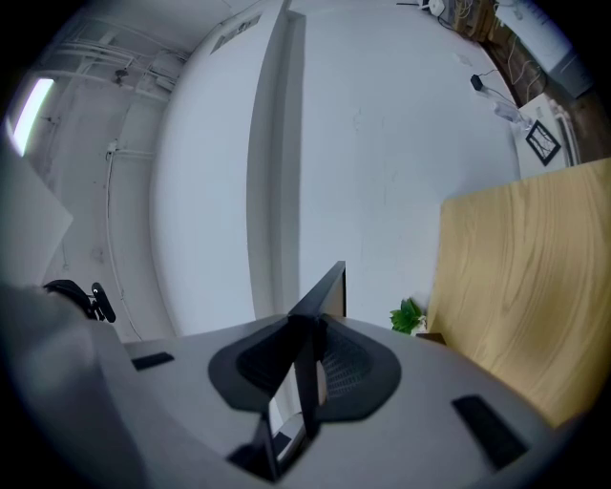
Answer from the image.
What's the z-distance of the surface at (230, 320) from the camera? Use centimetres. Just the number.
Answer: 73.0
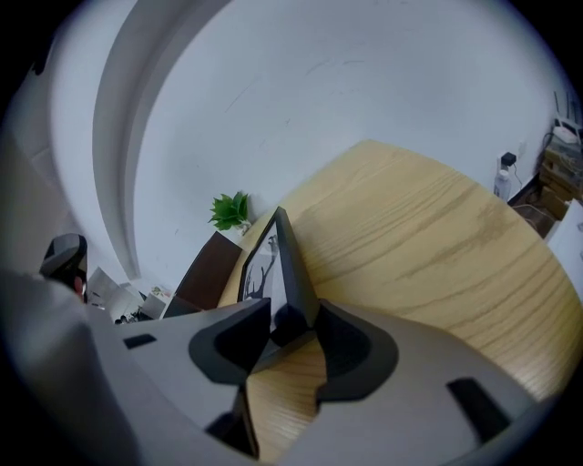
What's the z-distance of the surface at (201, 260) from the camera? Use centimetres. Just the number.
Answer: 31.2
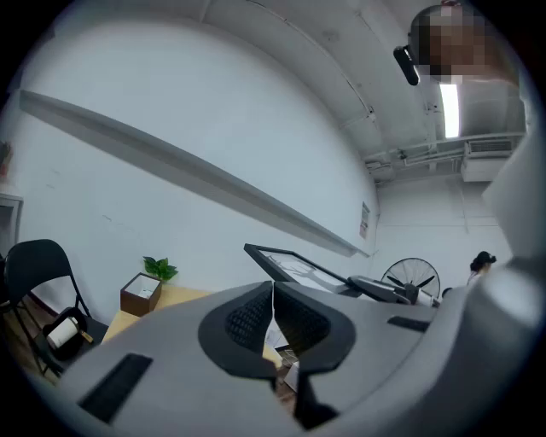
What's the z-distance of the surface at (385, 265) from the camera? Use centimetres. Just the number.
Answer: 209.4
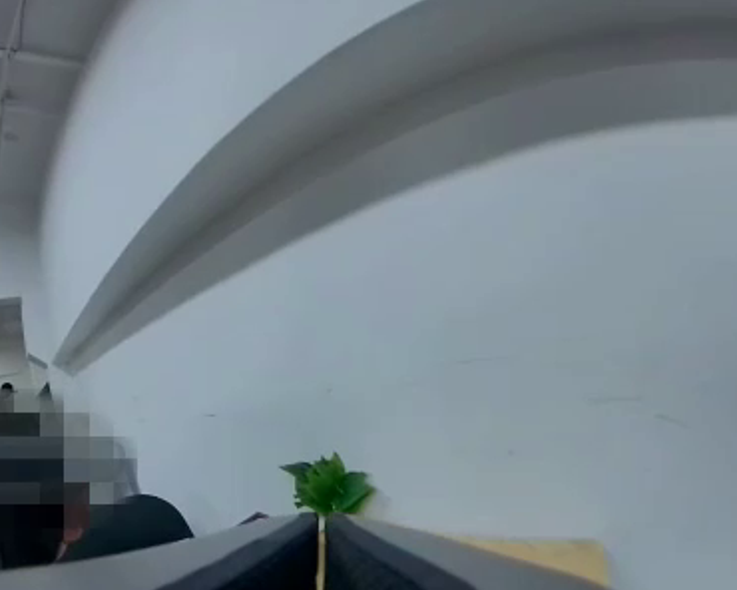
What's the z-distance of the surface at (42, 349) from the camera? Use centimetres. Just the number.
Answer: 165.5
